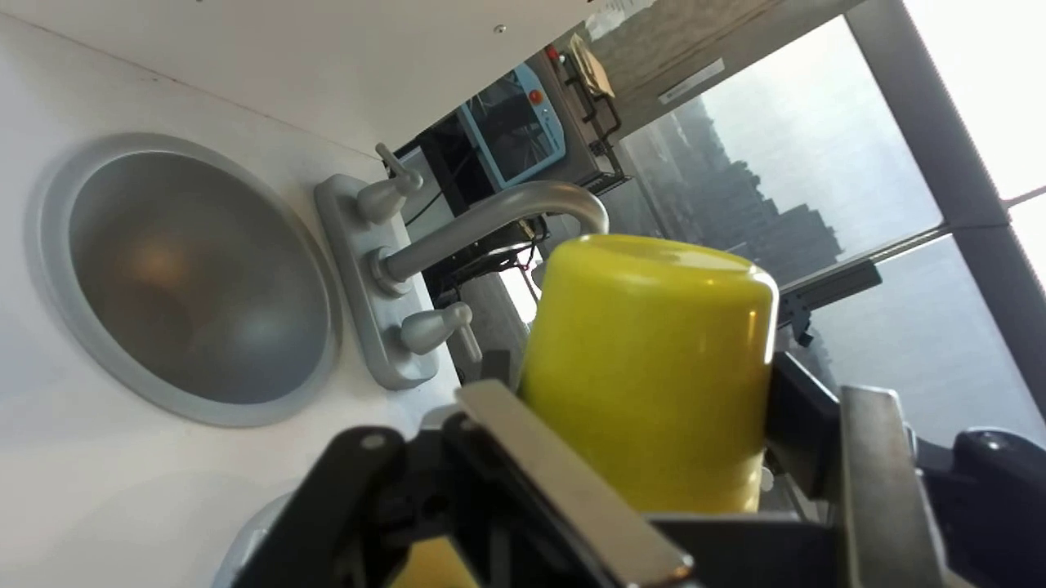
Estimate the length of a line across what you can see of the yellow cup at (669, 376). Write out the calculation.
True span ≈ 5.5 cm
Opposite edges: (523, 361), (768, 387)
Span in pixels = √((768 - 523)² + (387 - 361)²) = 246 px
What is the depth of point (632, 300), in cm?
12.0
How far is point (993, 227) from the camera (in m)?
2.813
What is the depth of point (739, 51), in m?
2.278
